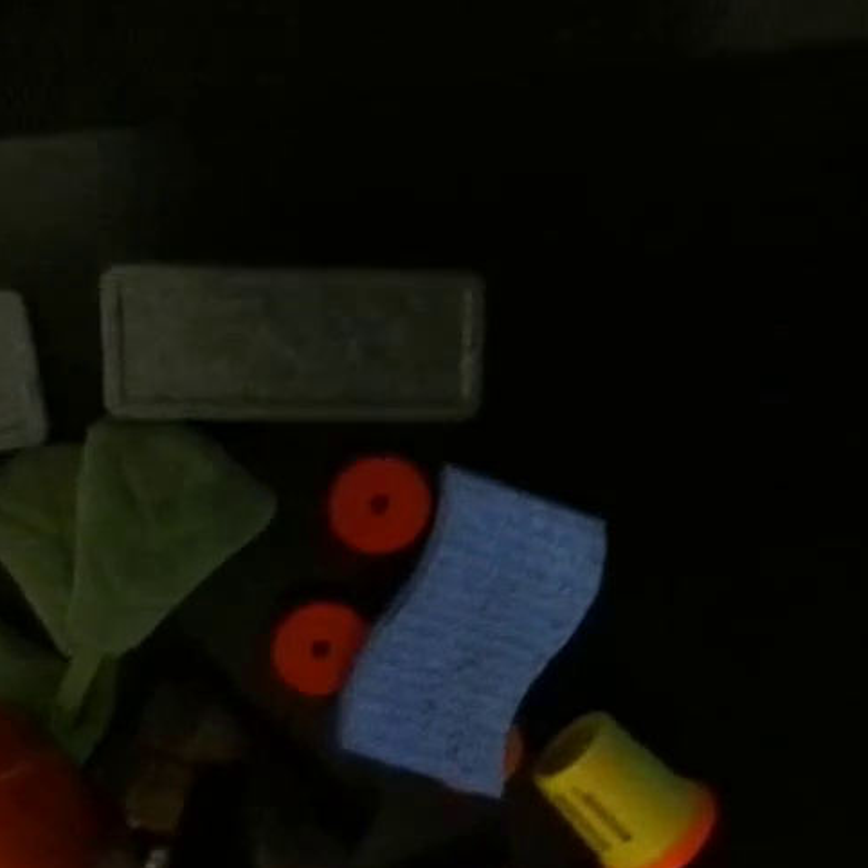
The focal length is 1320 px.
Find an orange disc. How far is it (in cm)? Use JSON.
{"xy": [384, 499], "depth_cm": 45.6}
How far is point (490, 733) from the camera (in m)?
0.474
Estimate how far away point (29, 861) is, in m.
0.389
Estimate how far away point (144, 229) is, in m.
0.418
